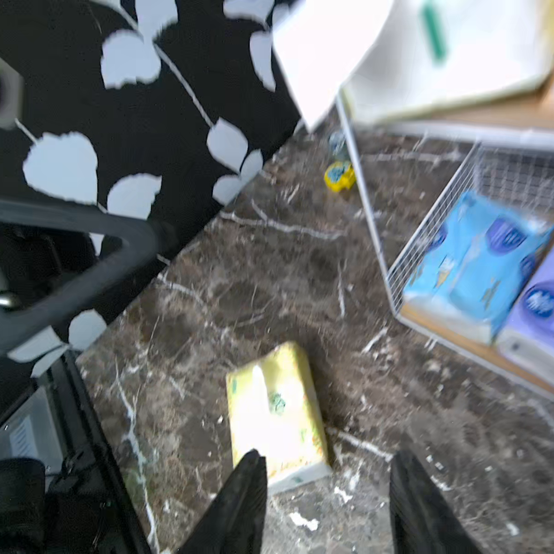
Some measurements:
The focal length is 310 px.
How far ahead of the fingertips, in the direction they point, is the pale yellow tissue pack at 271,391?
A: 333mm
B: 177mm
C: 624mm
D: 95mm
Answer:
B
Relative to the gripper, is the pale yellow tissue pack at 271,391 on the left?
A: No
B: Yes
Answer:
B
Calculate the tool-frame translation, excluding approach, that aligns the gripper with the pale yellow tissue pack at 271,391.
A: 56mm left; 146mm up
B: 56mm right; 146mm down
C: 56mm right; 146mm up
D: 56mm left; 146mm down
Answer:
D
